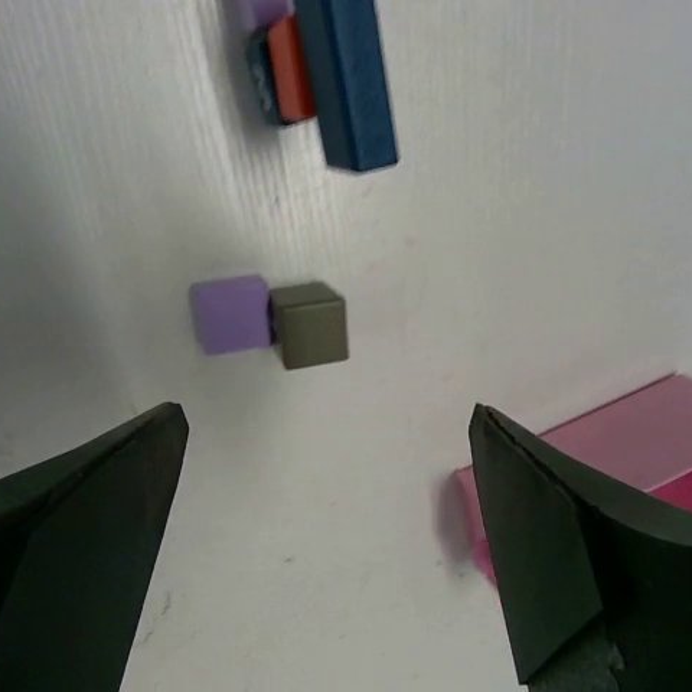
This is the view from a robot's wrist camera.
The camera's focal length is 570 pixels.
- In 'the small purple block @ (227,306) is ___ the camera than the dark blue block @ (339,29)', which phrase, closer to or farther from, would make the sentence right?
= farther from
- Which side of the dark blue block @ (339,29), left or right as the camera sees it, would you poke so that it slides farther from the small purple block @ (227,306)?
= left
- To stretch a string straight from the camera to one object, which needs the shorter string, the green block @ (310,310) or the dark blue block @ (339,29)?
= the dark blue block
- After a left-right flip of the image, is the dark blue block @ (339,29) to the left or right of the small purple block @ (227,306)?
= left
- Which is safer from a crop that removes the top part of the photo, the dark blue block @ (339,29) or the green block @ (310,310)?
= the green block
